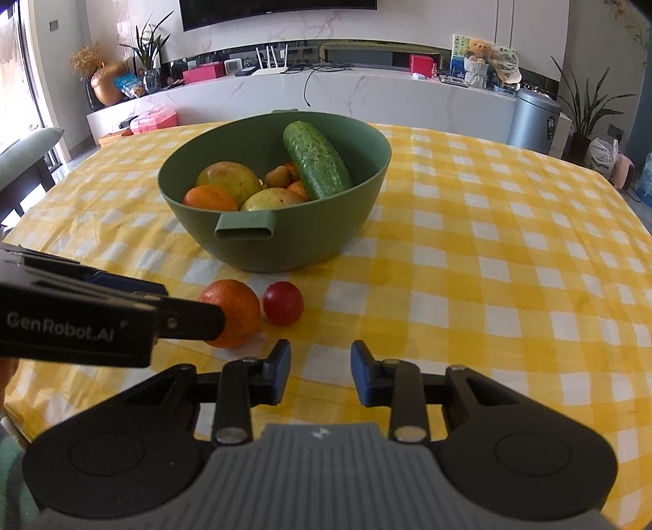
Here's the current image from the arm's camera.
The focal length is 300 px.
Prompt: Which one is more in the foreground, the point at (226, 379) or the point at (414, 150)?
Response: the point at (226, 379)

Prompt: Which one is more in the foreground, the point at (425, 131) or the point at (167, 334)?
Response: the point at (167, 334)

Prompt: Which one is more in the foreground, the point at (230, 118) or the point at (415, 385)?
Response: the point at (415, 385)

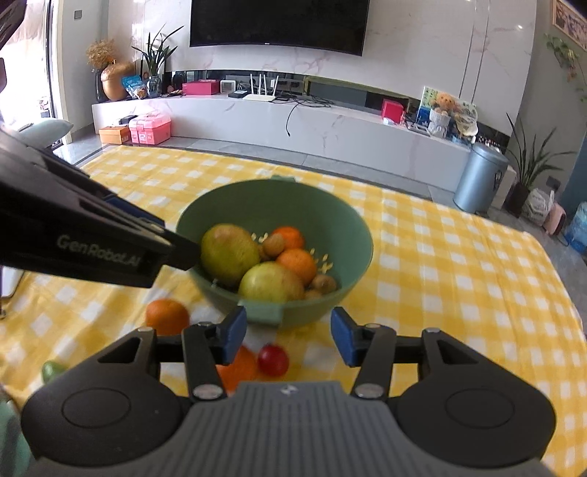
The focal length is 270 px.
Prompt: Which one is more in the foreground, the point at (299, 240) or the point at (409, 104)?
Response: the point at (299, 240)

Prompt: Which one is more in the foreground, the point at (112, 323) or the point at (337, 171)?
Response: the point at (112, 323)

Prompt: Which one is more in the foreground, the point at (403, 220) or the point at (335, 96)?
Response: the point at (403, 220)

